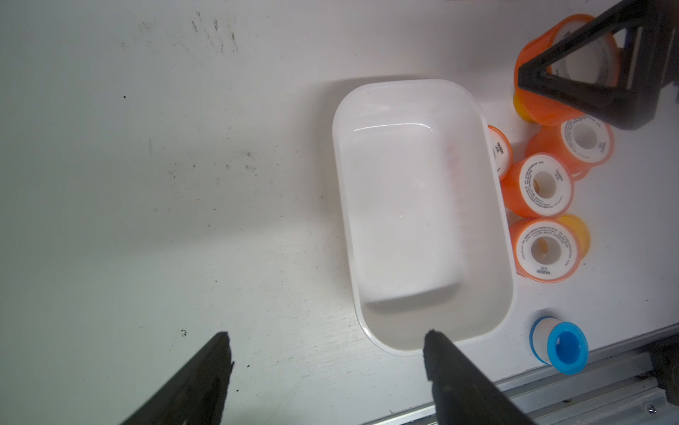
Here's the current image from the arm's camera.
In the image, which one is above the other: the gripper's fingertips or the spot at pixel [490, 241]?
In the image, the spot at pixel [490, 241] is above the gripper's fingertips.
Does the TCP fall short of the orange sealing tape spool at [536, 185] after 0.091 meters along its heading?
Yes.
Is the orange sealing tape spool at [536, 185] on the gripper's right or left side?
For the orange sealing tape spool at [536, 185], it's right.
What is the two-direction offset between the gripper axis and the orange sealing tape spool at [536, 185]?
The sideways and vertical offset from the gripper's axis to the orange sealing tape spool at [536, 185] is 0.251 meters to the right and 0.021 meters down.
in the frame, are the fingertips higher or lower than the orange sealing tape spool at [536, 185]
The fingertips are lower in the frame.
